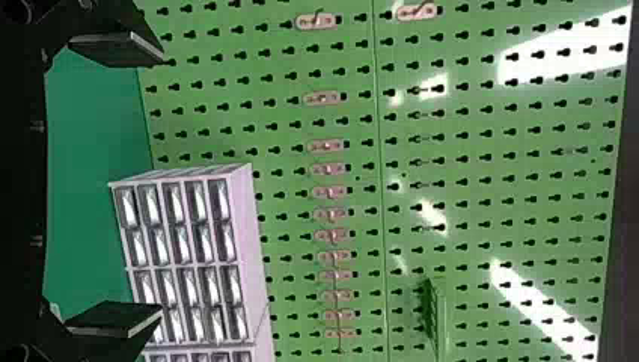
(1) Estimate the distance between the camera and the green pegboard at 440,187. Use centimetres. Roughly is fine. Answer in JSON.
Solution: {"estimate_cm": 71}
